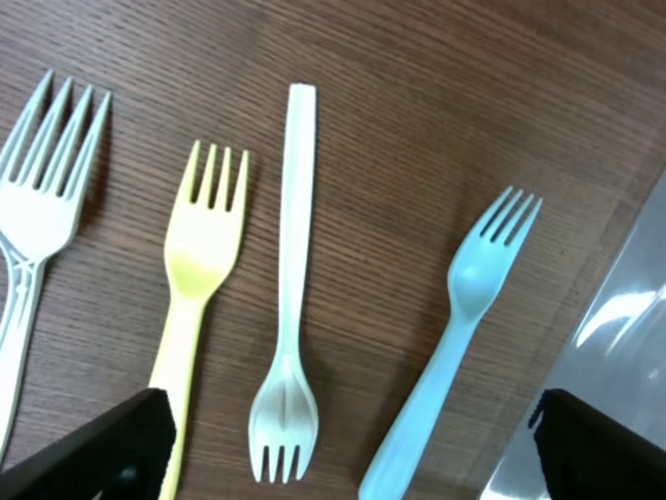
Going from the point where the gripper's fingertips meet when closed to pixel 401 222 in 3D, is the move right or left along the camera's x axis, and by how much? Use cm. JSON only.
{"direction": "right", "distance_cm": 2.3}

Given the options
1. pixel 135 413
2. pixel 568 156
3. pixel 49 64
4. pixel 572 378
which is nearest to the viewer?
pixel 135 413

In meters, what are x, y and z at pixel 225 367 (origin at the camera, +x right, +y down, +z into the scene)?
(-0.044, 0.048, 0.186)

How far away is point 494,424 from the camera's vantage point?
8.27 inches

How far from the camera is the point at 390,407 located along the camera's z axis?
20.1cm

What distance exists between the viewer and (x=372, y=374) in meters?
0.20

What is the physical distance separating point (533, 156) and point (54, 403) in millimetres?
215

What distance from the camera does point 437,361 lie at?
18.9 centimetres

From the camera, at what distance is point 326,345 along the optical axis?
7.46 inches

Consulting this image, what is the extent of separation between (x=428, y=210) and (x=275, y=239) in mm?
62

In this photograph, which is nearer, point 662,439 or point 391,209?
point 391,209

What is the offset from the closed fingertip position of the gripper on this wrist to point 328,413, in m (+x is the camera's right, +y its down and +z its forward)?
(-0.007, 0.038, 0.103)

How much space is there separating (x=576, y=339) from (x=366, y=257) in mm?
110

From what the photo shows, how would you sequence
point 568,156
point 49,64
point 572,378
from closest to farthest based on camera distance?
point 49,64
point 568,156
point 572,378

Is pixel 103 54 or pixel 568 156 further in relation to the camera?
pixel 568 156

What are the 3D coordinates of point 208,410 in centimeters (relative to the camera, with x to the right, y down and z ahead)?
(-5.1, 6.7, 19.0)

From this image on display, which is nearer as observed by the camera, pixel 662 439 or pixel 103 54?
pixel 103 54

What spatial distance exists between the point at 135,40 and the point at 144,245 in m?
0.07

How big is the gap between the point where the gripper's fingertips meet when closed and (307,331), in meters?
0.09

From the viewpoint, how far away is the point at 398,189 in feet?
0.58

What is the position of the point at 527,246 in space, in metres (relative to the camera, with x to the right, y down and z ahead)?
(0.084, -0.001, 0.189)

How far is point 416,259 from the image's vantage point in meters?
0.18

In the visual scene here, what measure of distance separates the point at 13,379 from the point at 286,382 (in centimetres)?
10.2

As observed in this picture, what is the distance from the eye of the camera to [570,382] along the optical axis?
20.9 cm

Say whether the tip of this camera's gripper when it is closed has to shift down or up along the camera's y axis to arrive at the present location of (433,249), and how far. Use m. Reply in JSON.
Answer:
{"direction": "up", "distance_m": 0.034}

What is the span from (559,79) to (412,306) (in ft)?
0.36

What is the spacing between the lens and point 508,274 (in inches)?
7.55
